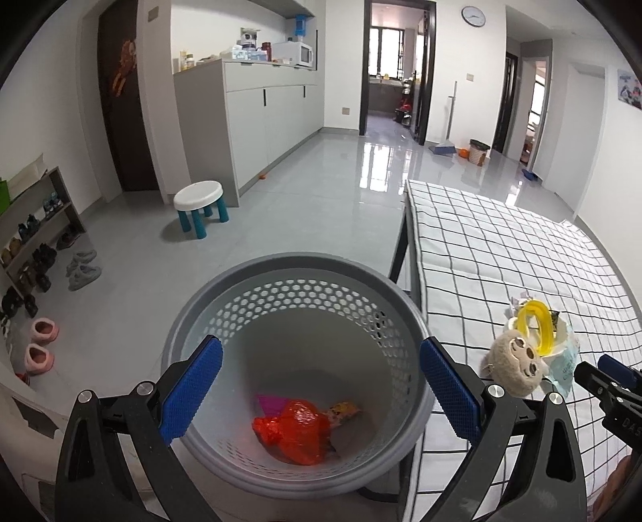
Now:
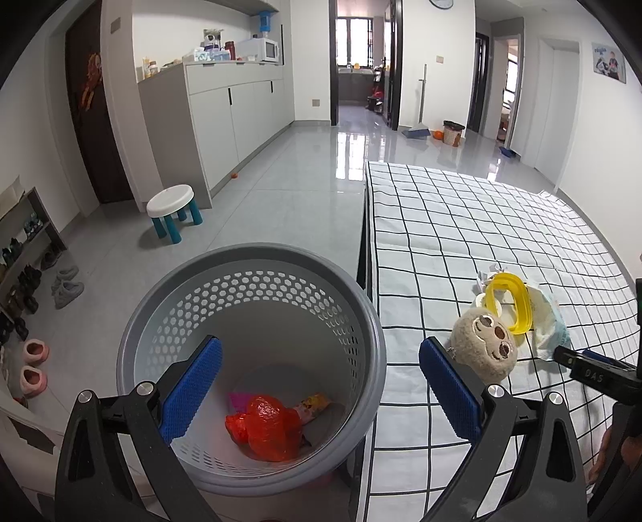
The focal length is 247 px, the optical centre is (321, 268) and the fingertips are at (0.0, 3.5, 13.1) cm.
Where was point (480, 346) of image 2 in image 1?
[515, 364]
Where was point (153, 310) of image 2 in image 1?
[200, 312]
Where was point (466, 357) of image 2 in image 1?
[502, 373]
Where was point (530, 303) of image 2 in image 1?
[552, 328]
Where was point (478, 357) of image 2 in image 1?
[513, 373]
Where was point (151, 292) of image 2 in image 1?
[198, 296]
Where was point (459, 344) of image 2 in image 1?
[497, 361]
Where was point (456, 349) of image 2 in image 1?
[494, 365]
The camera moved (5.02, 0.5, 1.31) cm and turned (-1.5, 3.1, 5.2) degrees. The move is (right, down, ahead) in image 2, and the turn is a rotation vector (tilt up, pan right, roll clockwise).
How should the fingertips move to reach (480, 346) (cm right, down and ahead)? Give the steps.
Match in image 1: (515, 364)
Lens distortion: too large to triangulate
Depth by eye ≈ 16.6 cm
Right of the camera ≈ 13.2 cm
Down from the camera ≈ 6.4 cm
From the fingertips = (right, down, depth) - fingertips = (13.2, 6.4, 16.6) - (0.0, 3.5, 13.1) = (13.2, 2.9, 3.5) cm
If I closed now, would that point be between the fingertips? no
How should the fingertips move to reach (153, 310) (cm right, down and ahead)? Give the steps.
Match in image 1: (200, 312)
Lens distortion: too large to triangulate
Depth by eye ≈ 23.1 cm
Right of the camera ≈ -19.3 cm
Down from the camera ≈ 4.8 cm
From the fingertips = (right, down, depth) - fingertips = (-19.3, 4.8, 23.1) - (0.0, 3.5, 13.1) = (-19.3, 1.3, 10.0) cm
If I closed now, would that point be between the fingertips? no
